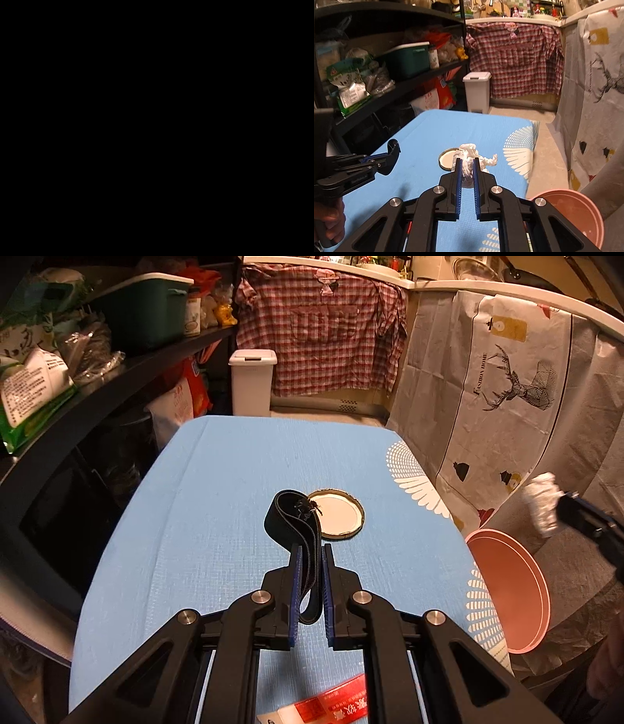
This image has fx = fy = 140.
The white crumpled tissue at 469,159: more than 10 inches from the lens or not? Write 1 for yes and 0 for no. Answer: 0
please estimate depth for the basin at 574,214
In inches, please. Answer: 9.8
Tell me the distance between the camera and the spot at 424,100. In inches, please. Answer: 29.5
Quick one: the spot at 452,56 nearer the lens than the spot at 570,100? Write 1 for yes and 0 for no. Answer: 0
I need to know: is the spot at 392,35 over 20 inches from the camera? Write 1 for yes and 0 for no. Answer: 1
